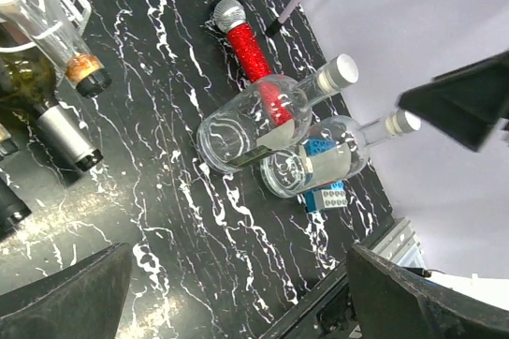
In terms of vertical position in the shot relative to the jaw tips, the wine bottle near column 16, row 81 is further up.
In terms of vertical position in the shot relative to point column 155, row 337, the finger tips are further up.
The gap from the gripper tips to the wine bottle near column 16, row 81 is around 0.301 m.
